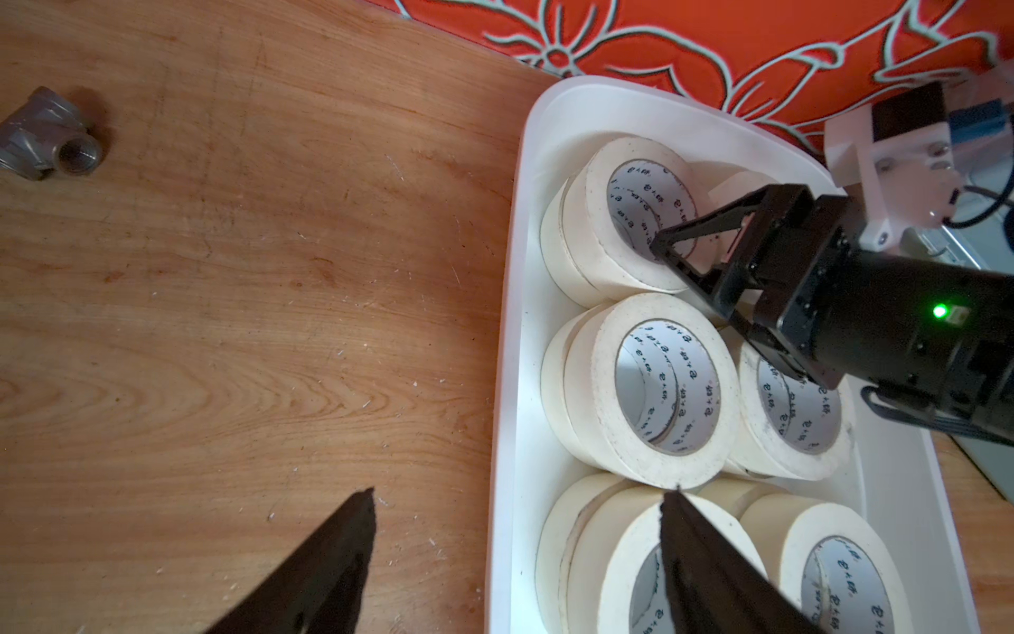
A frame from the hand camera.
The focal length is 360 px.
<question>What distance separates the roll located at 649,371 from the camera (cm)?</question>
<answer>About 28.2 centimeters</answer>
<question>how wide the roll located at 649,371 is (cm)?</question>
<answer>About 11.5 centimeters</answer>
